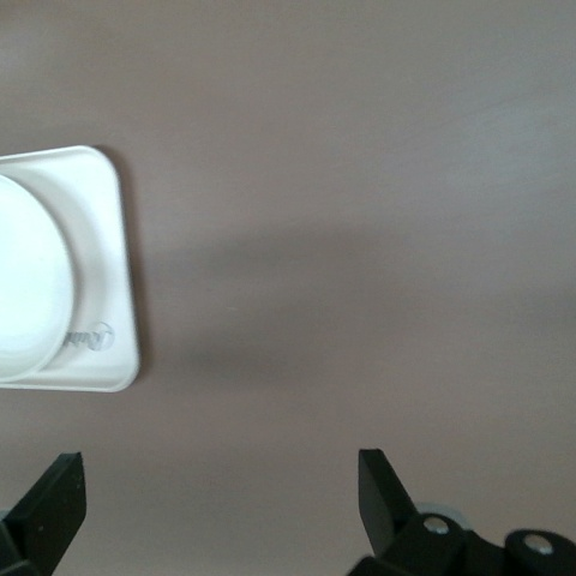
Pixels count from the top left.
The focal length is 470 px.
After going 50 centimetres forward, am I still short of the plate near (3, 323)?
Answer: No.
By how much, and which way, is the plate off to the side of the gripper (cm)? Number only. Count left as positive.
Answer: +23.3
